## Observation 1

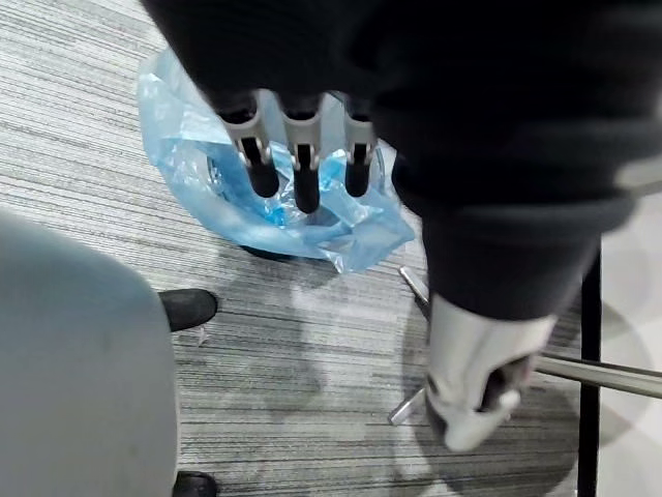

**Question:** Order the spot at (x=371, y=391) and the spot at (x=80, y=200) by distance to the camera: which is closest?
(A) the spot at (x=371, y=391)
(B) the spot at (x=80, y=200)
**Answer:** B

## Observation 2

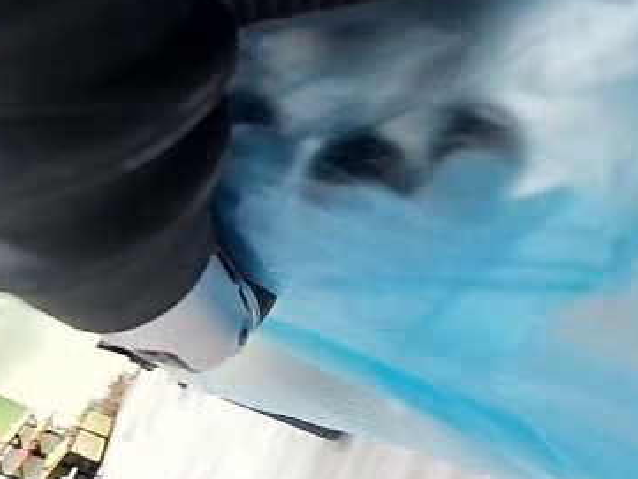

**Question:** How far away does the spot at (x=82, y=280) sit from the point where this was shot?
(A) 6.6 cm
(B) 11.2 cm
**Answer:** A

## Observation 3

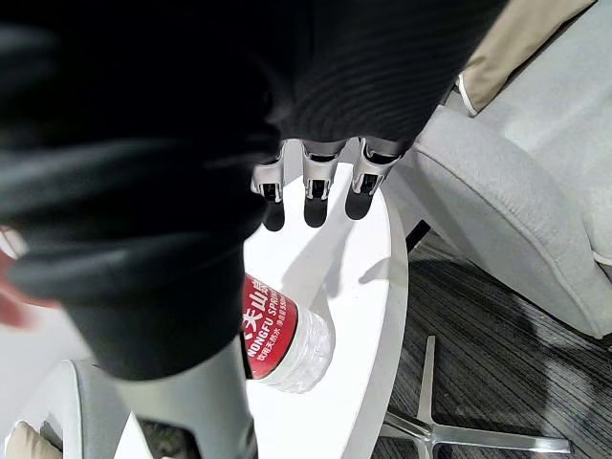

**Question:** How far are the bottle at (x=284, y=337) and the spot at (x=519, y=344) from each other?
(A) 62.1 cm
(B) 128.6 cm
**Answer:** A

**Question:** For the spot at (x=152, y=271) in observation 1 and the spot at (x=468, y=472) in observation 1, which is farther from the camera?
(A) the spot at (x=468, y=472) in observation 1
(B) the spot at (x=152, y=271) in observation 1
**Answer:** A

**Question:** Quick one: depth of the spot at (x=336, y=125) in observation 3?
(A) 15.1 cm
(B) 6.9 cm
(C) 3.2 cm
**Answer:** B

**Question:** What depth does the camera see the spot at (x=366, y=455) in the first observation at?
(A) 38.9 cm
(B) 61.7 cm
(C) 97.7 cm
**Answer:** B

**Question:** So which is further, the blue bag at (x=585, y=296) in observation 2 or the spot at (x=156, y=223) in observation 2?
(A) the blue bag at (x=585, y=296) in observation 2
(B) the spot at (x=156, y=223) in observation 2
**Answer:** A

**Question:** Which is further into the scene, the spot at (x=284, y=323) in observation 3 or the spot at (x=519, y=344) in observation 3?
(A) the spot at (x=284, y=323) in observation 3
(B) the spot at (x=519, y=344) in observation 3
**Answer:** B

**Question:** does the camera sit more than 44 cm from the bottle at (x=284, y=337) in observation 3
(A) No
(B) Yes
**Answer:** A

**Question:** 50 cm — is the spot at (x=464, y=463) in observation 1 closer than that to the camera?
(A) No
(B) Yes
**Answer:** A

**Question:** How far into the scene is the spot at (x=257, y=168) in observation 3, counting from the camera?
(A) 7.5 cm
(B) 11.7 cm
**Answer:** B

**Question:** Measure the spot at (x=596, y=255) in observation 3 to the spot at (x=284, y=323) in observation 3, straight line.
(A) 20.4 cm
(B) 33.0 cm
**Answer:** B

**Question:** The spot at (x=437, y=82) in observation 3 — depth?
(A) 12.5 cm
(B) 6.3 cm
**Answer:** B

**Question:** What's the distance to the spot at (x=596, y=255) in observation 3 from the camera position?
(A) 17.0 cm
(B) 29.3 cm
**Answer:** B

